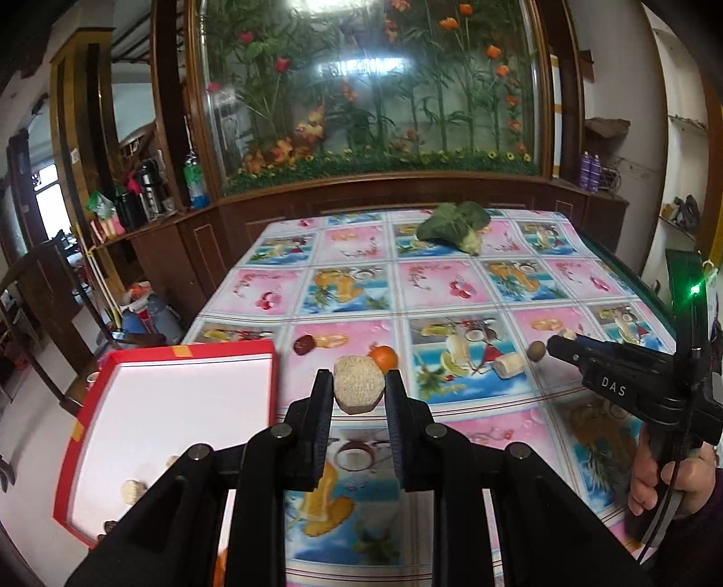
Operator: Need the farther of the rough beige chunk seen at x=359, y=382 and the dark red date seen at x=303, y=345 from the camera. Format: JSON
Robot: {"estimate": "dark red date"}
Operator: From this vantage point, how far off is the kiwi seen at x=537, y=350? (in cm) Format: JSON
Robot: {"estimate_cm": 26.1}
Operator: Let me know the depth of the red box seen at x=180, y=355. (in cm) Format: JSON
Robot: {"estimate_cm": 29.1}
Operator: Which is nearer to the camera, would you say: the spot at x=214, y=125 or the spot at x=261, y=291? Format: JSON
Robot: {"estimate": "spot at x=261, y=291"}
Operator: In three-dimensional space, how far apart are the kiwi seen at x=537, y=350 and the red box seen at x=180, y=355? (in cm) Format: JSON
Robot: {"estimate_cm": 42.1}
Operator: How far away from the viewer does the spot at x=176, y=118 sit? (in cm) Format: JSON
Robot: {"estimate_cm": 105.3}
Operator: I want to know how far the spot at x=428, y=280 is from the camera. (in cm) Format: JSON
Robot: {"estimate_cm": 42.2}
